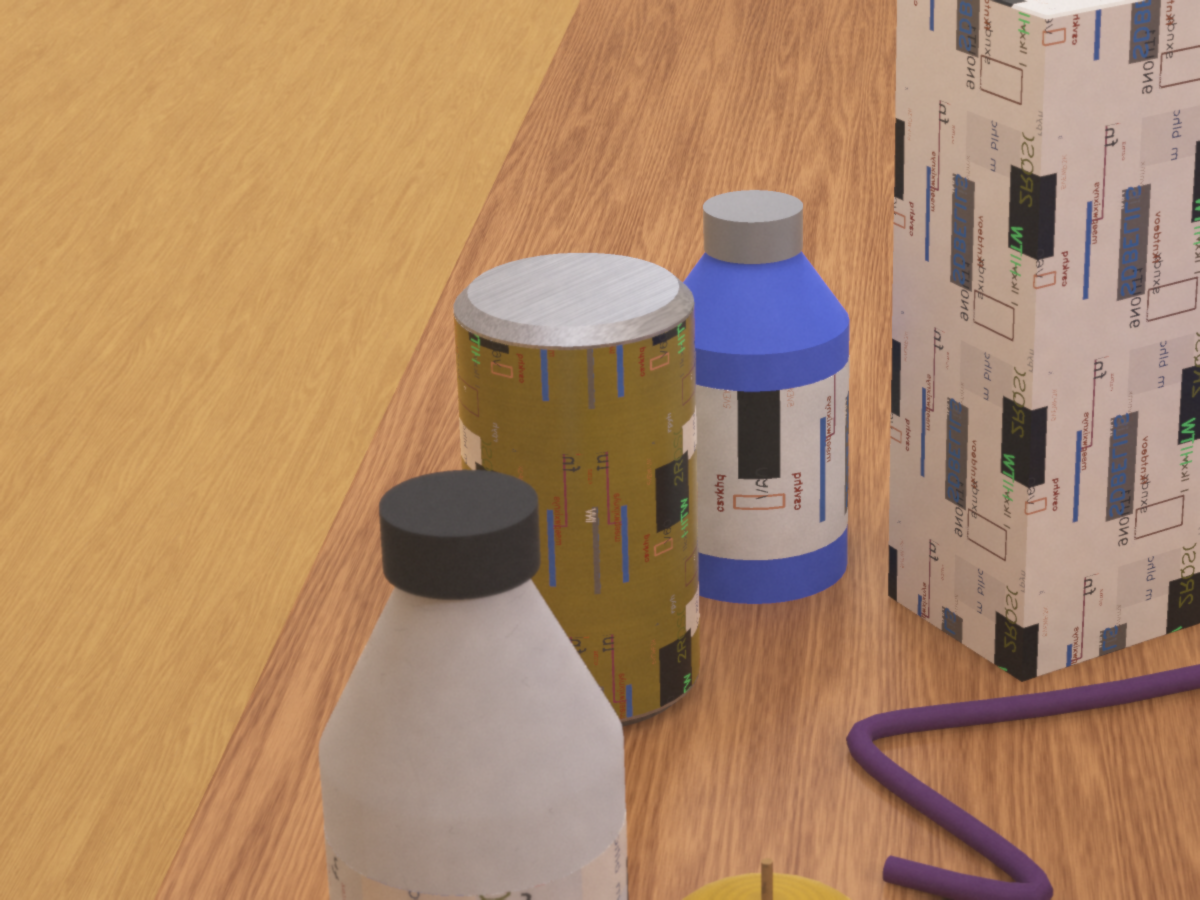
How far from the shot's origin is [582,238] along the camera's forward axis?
3.806 ft

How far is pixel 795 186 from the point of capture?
47.86 inches

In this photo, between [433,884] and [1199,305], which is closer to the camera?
[433,884]

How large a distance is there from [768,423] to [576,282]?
0.093 metres

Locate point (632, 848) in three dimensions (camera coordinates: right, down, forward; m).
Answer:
(0.008, 0.104, 0.719)

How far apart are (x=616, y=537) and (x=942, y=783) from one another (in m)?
0.110

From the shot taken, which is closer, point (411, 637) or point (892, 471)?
point (411, 637)

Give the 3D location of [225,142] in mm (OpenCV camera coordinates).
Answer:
(-534, -439, 3931)

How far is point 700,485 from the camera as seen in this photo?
0.836 m

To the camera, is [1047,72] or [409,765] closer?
[409,765]

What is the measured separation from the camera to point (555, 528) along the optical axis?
0.747 meters

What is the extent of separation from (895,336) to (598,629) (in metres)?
0.131

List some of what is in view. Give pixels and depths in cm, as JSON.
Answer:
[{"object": "can", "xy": [596, 454], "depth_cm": 73.8}]

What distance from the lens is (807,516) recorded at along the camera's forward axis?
838 millimetres

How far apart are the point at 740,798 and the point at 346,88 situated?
11.522 ft

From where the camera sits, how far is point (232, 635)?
8.293ft

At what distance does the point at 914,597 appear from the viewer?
0.833m

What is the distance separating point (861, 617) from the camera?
0.835 metres
